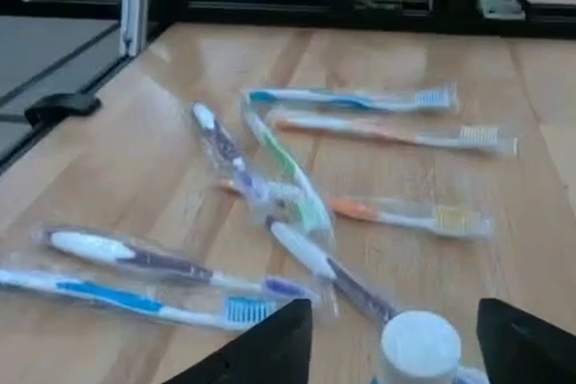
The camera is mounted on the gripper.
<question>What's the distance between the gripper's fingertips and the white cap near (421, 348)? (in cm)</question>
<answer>1.6</answer>
